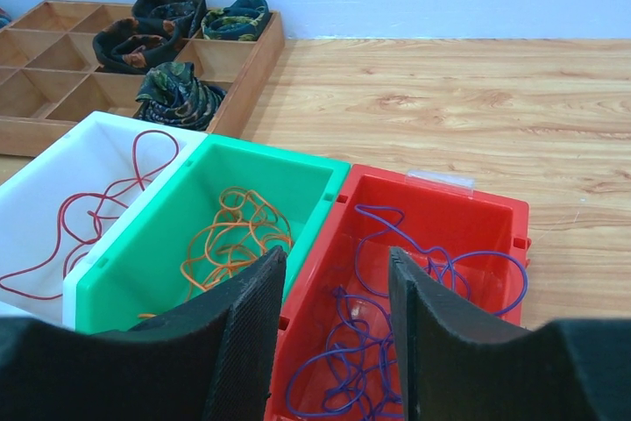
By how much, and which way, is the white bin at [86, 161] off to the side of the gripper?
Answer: From here, 22.3 centimeters left.
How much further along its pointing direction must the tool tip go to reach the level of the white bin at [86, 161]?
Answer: Still 15.6 centimeters.
